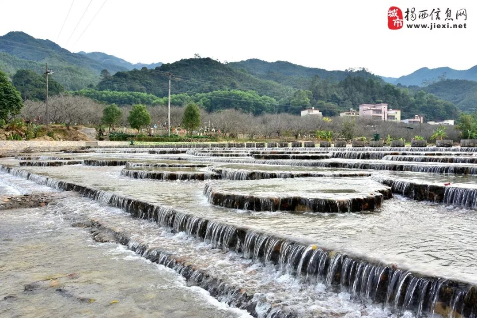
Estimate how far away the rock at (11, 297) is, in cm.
482.0
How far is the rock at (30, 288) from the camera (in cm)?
516.4
